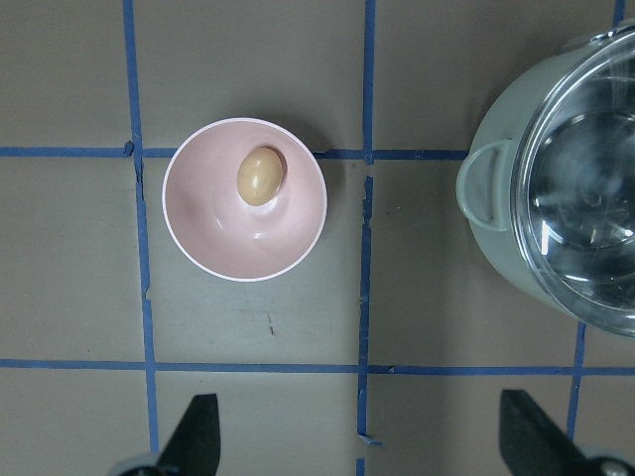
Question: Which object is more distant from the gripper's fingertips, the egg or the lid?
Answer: The lid.

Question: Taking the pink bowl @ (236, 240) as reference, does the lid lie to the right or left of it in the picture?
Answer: Right.

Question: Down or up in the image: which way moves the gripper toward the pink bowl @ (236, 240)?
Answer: Up.

